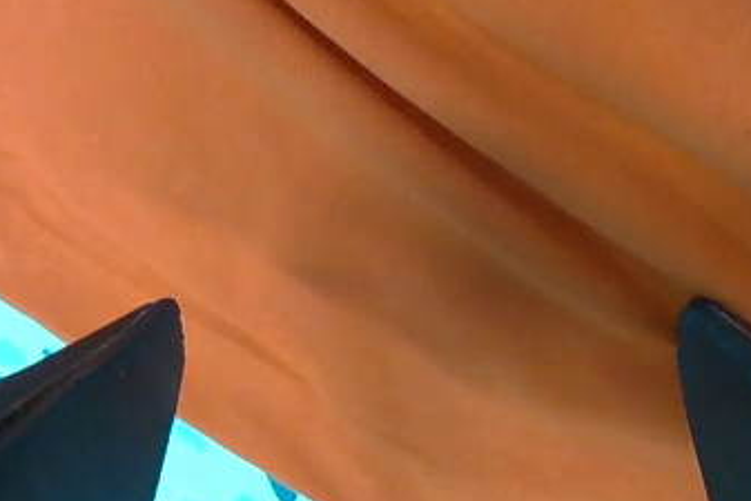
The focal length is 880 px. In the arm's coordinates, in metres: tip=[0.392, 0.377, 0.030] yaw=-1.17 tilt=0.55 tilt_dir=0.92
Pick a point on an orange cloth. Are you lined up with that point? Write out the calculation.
Orange cloth: at (426, 25)
Spot straight below the gripper: (451, 286)
Gap right in the picture ≈ -0.003 m
Gap up in the picture ≈ 0.048 m
Picture right, in the arm's axes = (cos(yaw), sin(yaw)) = (cos(-1.17), sin(-1.17)) = (0.390, -0.921)
Picture up, in the arm's axes = (-sin(yaw), cos(yaw)) = (0.921, 0.390)
Move = gap right × picture right + gap up × picture up = -0.003 × (0.390, -0.921) + 0.048 × (0.921, 0.390) = (0.043, 0.021) m
Target = tip + move = (0.392, 0.377) + (0.043, 0.021) = (0.435, 0.398) m
Length of the move = √(0.043² + 0.021²) = 0.048 m
Lined up (within 0.02 m)? 0.048 ≥ 0.02, so no
